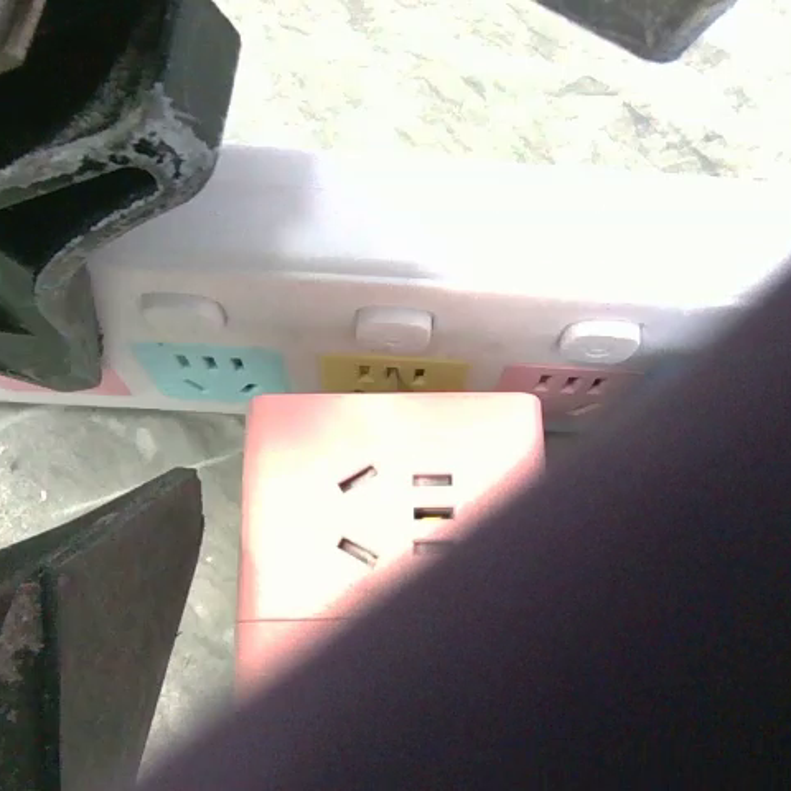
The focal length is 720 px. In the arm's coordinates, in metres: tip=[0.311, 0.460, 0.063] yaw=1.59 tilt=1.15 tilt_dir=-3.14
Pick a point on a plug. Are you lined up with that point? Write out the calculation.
Plug: at (379, 470)
Where the gripper would land if lowered straight down: (392, 481)
Gap right in the picture ≈ -0.002 m
Gap up in the picture ≈ 0.000 m
Picture right, in the arm's axes = (cos(yaw), sin(yaw)) = (cos(1.59), sin(1.59)) = (-0.019, 1.000)
Picture up, in the arm's axes = (-sin(yaw), cos(yaw)) = (-1.000, -0.019)
Move = gap right · picture right + gap up · picture up = -0.002 · (-0.019, 1.000) + 0.000 · (-1.000, -0.019) = (0.000, -0.002) m
Target = tip + move = (0.311, 0.460) + (0.000, -0.002) = (0.311, 0.458) m
Length of the move = √(0.000² + (-0.002)²) = 0.002 m
Lined up (within 0.02 m)? 0.002 < 0.02, so yes
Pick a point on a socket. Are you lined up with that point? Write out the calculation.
Socket: at (351, 371)
Where the gripper would land if lowered straight down: (392, 481)
Gap right in the picture ≈ -0.009 m
Gap up in the picture ≈ 0.024 m
Picture right, in the arm's axes = (cos(yaw), sin(yaw)) = (cos(1.59), sin(1.59)) = (-0.019, 1.000)
Picture up, in the arm's axes = (-sin(yaw), cos(yaw)) = (-1.000, -0.019)
Move = gap right · picture right + gap up · picture up = -0.009 · (-0.019, 1.000) + 0.024 · (-1.000, -0.019) = (-0.024, -0.009) m
Target = tip + move = (0.311, 0.460) + (-0.024, -0.009) = (0.287, 0.451) m
Length of the move = √((-0.024)² + (-0.009)²) = 0.026 m
Lined up (within 0.02 m)? 0.026 ≥ 0.02, so no
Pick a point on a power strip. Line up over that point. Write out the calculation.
Power strip: at (346, 272)
Where the gripper would land if lowered straight down: (392, 481)
Gap right in the picture ≈ -0.007 m
Gap up in the picture ≈ 0.033 m
Picture right, in the arm's axes = (cos(yaw), sin(yaw)) = (cos(1.59), sin(1.59)) = (-0.019, 1.000)
Picture up, in the arm's axes = (-sin(yaw), cos(yaw)) = (-1.000, -0.019)
Move = gap right · picture right + gap up · picture up = -0.007 · (-0.019, 1.000) + 0.033 · (-1.000, -0.019) = (-0.033, -0.008) m
Target = tip + move = (0.311, 0.460) + (-0.033, -0.008) = (0.278, 0.452) m
Length of the move = √((-0.033)² + (-0.008)²) = 0.034 m
Lined up already (within 0.02 m)? 0.034 ≥ 0.02, so no
